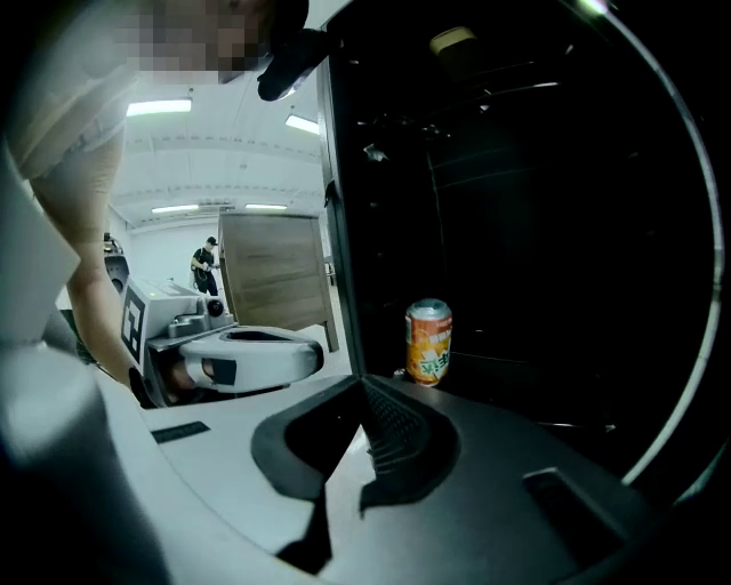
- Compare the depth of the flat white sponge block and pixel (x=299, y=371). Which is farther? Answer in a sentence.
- I'd need a view that shows the flat white sponge block, and this one doesn't.
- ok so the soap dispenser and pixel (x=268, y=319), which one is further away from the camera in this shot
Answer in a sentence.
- This image doesn't seem to have a soap dispenser in it.
